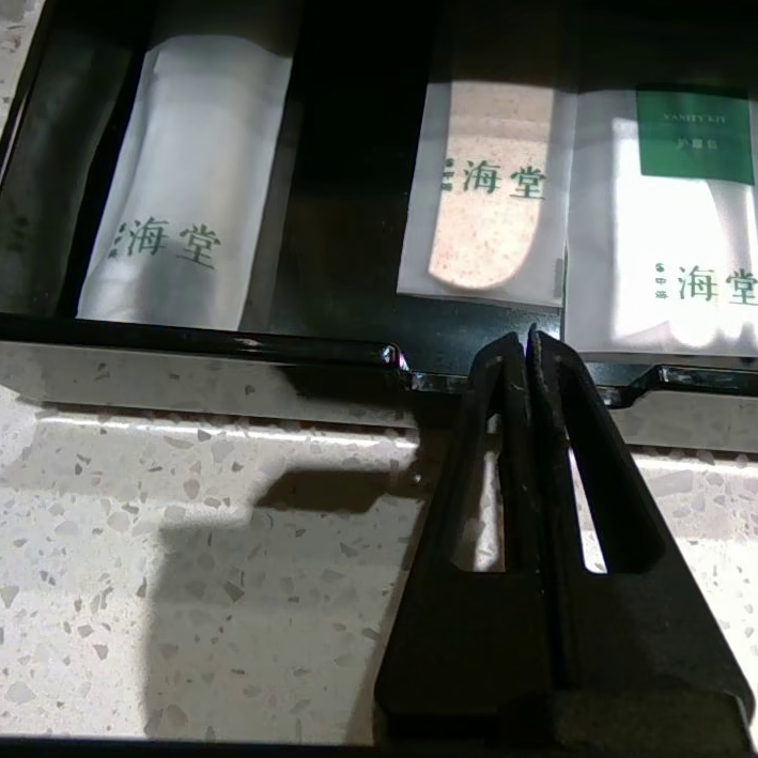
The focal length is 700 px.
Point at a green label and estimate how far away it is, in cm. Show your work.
Location: (693, 120)
Edges: (638, 136), (749, 136)
Span in pixels = 749 − 638 = 111 px
Actual span ≈ 2.8 cm
Distance = focal length × actual span ÷ span in pixels = 700 × 2.8 ÷ 111 = 17.7 cm
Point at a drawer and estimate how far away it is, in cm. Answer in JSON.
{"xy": [345, 353], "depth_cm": 11.4}
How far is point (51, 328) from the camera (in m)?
0.114
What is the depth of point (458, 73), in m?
0.177
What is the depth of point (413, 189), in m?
0.170
